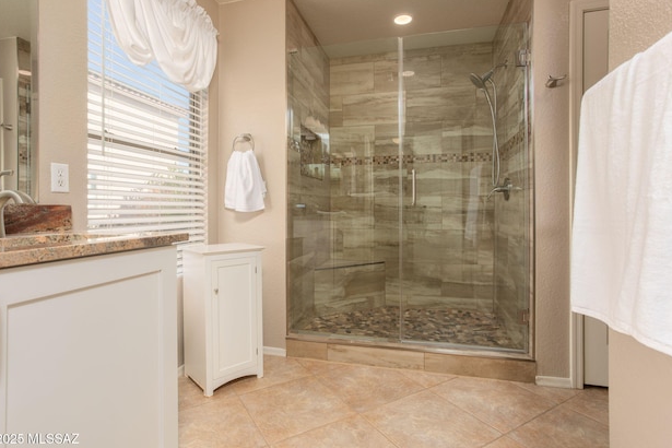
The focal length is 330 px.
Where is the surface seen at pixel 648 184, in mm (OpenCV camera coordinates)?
(722, -92, 765)

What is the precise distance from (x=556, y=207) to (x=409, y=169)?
125 centimetres

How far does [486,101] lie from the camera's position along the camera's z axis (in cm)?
280

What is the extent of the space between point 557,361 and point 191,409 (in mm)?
2052

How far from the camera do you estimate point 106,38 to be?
5.28 ft

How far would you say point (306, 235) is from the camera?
2661 mm

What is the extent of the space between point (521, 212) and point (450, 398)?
123 cm

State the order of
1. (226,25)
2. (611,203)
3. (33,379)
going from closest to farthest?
(33,379) → (611,203) → (226,25)

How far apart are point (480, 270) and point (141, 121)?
9.16 feet

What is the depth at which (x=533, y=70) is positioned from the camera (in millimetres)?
1948

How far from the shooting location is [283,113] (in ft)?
7.74

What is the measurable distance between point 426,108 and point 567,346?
2.10m

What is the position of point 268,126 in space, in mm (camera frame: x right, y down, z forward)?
(-491, -708, 2381)

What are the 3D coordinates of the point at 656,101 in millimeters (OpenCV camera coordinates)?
(739, -284, 767)

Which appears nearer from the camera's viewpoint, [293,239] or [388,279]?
[293,239]

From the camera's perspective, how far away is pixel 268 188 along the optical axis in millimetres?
2393

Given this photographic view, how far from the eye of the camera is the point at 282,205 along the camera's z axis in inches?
93.4

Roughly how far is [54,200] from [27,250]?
829 mm

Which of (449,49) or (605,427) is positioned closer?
(605,427)

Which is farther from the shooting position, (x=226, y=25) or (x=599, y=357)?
(x=226, y=25)

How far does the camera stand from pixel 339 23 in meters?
2.79

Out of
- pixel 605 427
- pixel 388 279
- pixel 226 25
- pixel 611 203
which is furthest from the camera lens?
pixel 388 279

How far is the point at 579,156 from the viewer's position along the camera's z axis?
3.53ft
